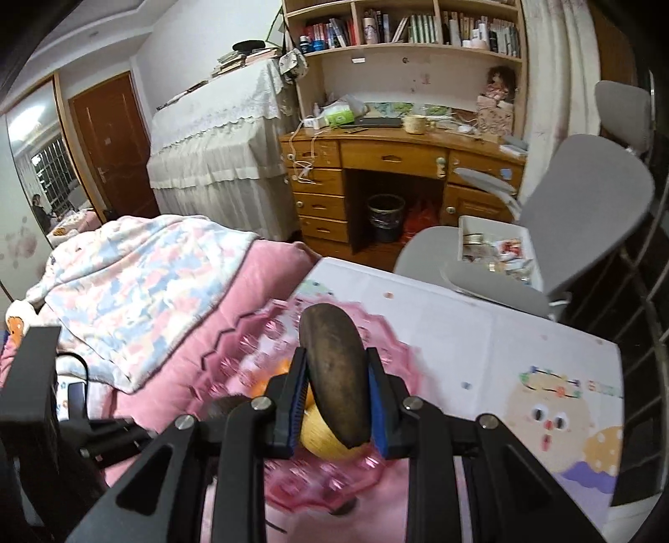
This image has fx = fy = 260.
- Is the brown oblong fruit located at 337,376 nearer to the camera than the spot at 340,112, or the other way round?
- The nearer one is the brown oblong fruit located at 337,376.
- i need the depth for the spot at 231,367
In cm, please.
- Estimated at 31.7 centimetres.
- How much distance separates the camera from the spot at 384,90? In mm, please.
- Its depth is about 1152 millimetres.
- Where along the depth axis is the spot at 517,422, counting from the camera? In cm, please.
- 24.1 centimetres from the camera.
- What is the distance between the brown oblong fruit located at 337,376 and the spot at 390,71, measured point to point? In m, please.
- 1.622 metres or so.
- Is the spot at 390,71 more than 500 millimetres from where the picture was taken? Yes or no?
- Yes.
